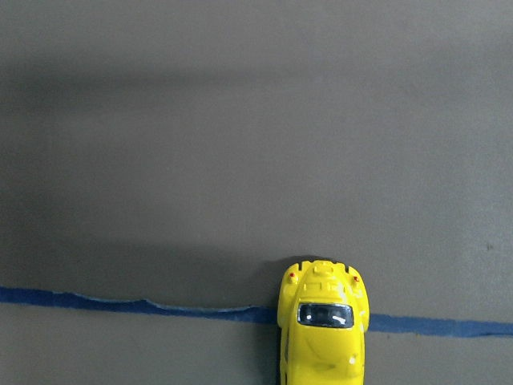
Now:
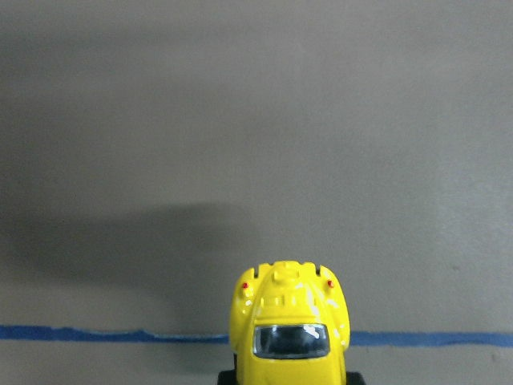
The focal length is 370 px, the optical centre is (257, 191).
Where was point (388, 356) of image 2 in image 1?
[412, 345]
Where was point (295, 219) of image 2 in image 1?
[313, 186]
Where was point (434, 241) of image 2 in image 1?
[465, 216]
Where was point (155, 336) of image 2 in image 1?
[159, 307]
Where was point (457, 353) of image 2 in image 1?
[491, 346]
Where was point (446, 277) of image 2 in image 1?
[478, 257]
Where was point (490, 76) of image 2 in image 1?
out of view
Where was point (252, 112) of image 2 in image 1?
[272, 72]
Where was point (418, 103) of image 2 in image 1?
[449, 65]
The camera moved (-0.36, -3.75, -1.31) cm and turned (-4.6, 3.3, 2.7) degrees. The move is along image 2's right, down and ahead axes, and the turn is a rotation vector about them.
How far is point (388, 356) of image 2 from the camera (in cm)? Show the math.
In image 1: (412, 345)
Lens distortion: small
With the camera's turn undone = (412, 345) rotated by (4.6, -3.3, -2.7) degrees = (390, 302)
Shift in y = 302 - 356 = -54 px
Pixels from centre = 302 - 191 = 111 px
Depth = (focal length * move down - pixels from centre * move ahead) / shift = (370 * (-3.75) - 111 * (-1.31)) / (-54) = (-1387.5 - (-145.41)) / (-54) = -1242.09 / (-54) = 23.0 cm
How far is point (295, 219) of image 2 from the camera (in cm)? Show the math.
In image 1: (313, 186)
Lens distortion: small
With the camera's turn undone = (313, 186) rotated by (4.6, -3.3, -2.7) degrees = (291, 154)
Shift in y = 154 - 219 = -65 px
Pixels from centre = 154 - 191 = -37 px
Depth = (focal length * move down - pixels from centre * move ahead) / shift = (370 * (-3.75) - (-37) * (-1.31)) / (-65) = (-1387.5 - 48.47) / (-65) = -1435.97 / (-65) = 22.1 cm
